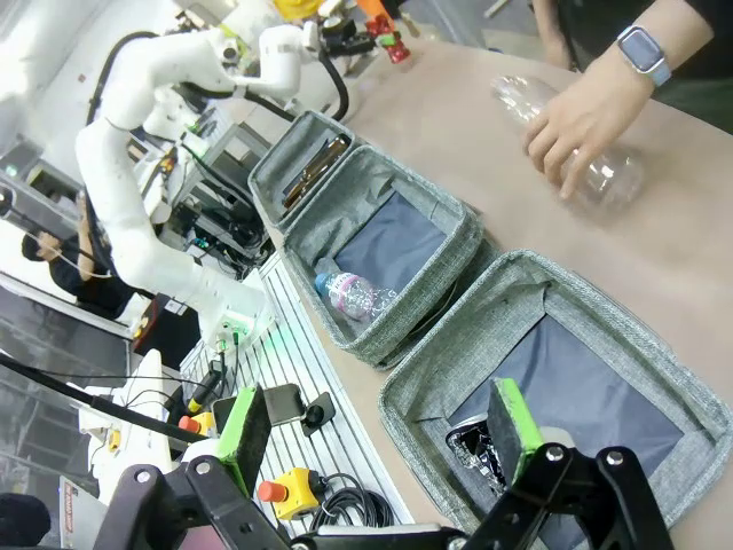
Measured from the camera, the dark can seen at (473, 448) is 0.361 m away.
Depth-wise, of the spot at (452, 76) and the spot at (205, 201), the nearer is the spot at (452, 76).
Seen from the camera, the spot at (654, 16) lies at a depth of 0.278 m.
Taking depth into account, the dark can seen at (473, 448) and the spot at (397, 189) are 0.433 m apart.
